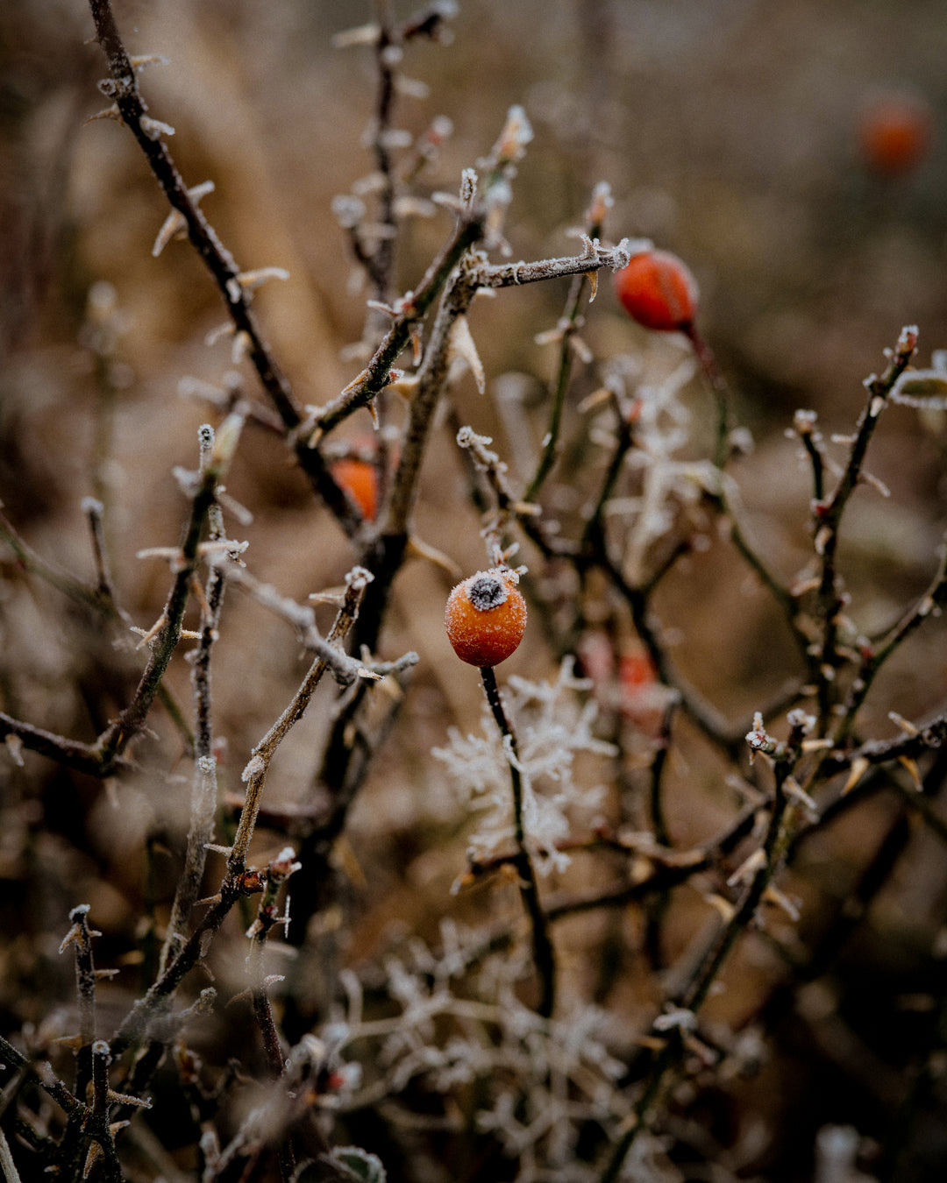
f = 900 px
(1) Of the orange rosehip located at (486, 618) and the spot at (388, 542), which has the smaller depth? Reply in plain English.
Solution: The orange rosehip located at (486, 618), by the look of it.
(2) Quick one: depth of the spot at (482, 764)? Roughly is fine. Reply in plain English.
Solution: It's 15cm away.
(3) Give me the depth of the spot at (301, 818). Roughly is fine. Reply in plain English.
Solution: Roughly 16cm.
